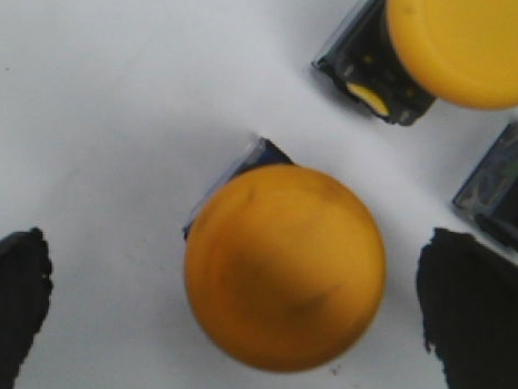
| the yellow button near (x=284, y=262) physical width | 4 cm |
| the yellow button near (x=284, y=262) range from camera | 10 cm |
